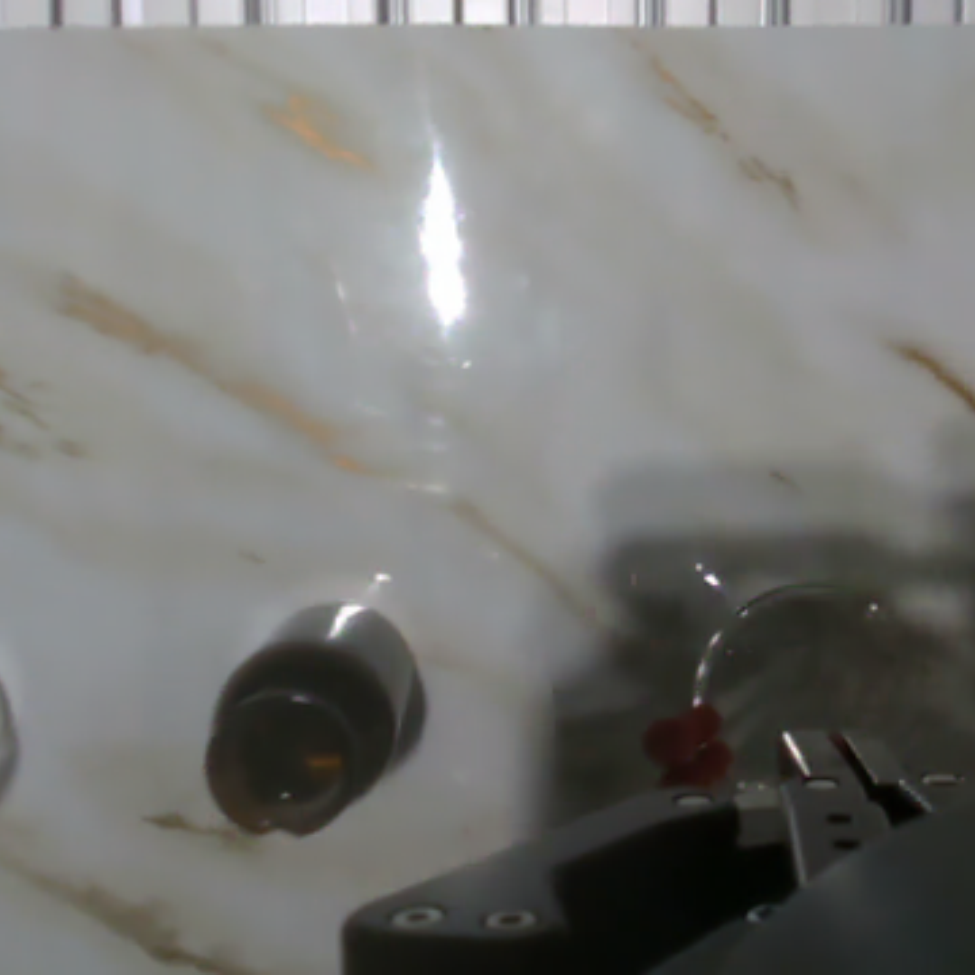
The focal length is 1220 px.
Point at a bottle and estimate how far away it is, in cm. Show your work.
Position in the image: (320, 705)
Endpoints: (250, 660), (372, 783)
Size in pixels = √((372 - 250)² + (783 - 660)²) = 173 px
Physical size ≈ 5.4 cm
Distance from the camera = focal length × physical size / size in pixels = 1220 × 5.4 / 173 = 38.1 cm
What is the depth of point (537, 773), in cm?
45.9
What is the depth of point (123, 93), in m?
0.42
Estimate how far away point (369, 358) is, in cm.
43.8
